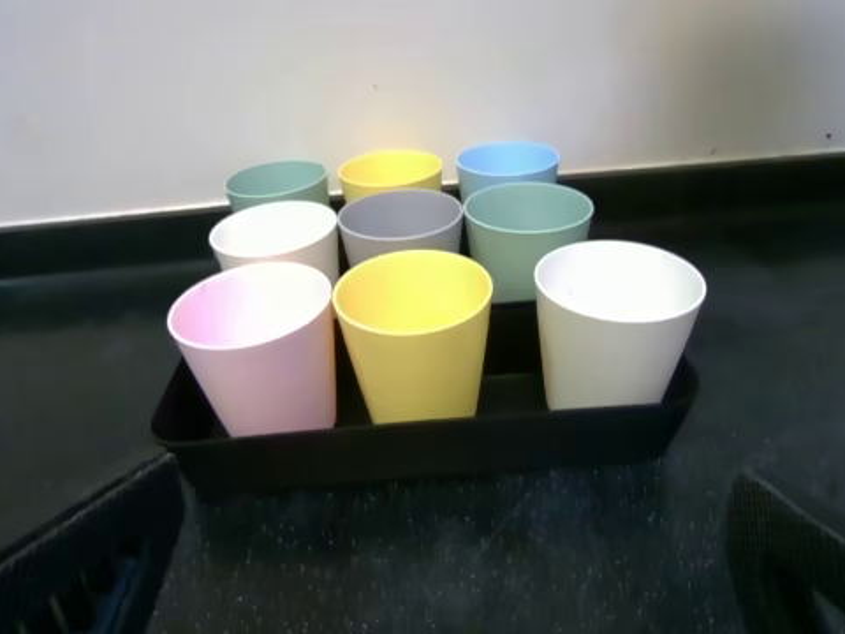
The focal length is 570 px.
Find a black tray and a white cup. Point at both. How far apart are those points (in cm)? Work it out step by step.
Black tray: at (419, 448), depth ≈ 28.8 cm
White cup: at (620, 326), depth ≈ 26.5 cm
Difference across the image ≈ 11.2 cm
Depth difference = 28.8 - 26.5 = 2.3 cm
Straight-line distance = √(difference across the image² + depth difference²) = √(11.2² + 2.3²) = 11.4 cm
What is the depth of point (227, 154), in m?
0.508
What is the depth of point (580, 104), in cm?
49.3
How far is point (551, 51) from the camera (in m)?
0.468
